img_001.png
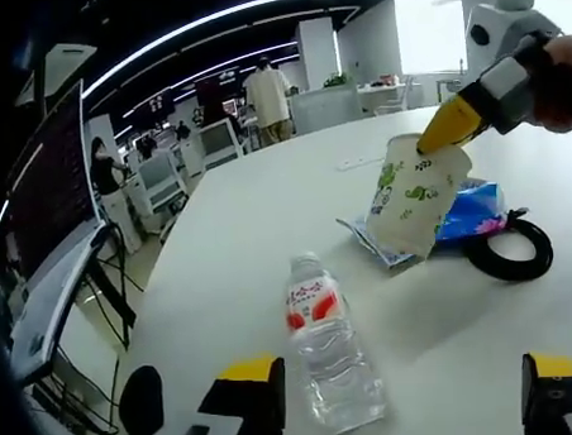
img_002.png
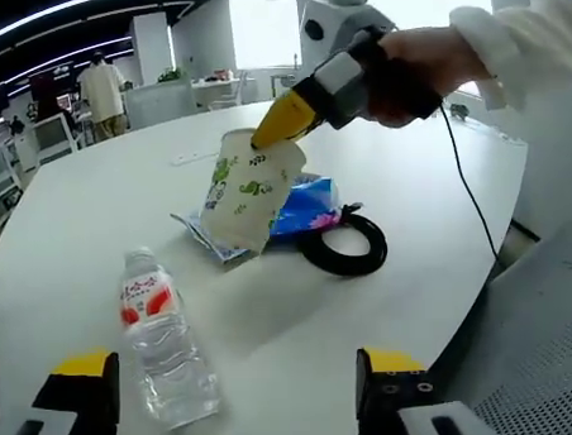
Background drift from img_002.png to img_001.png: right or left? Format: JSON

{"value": "right"}

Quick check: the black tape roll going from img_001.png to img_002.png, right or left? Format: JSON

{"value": "left"}

